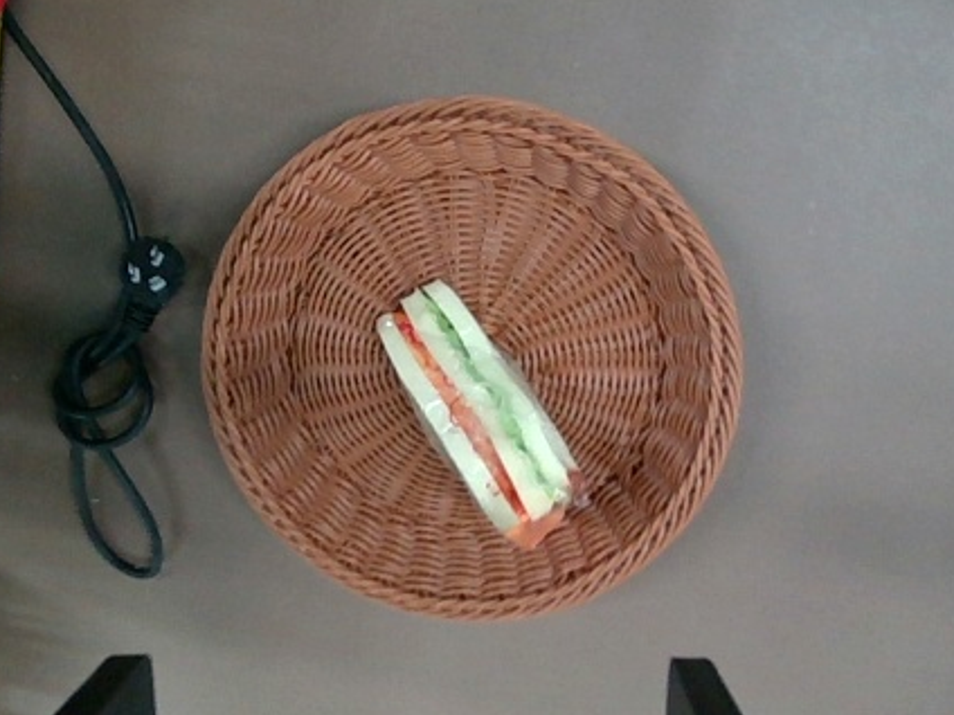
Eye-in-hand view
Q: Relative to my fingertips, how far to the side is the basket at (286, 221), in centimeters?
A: Left: 9.1 cm.
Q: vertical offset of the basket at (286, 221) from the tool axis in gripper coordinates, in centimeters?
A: Up: 9.0 cm.
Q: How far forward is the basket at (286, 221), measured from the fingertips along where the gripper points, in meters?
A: 0.323 m.
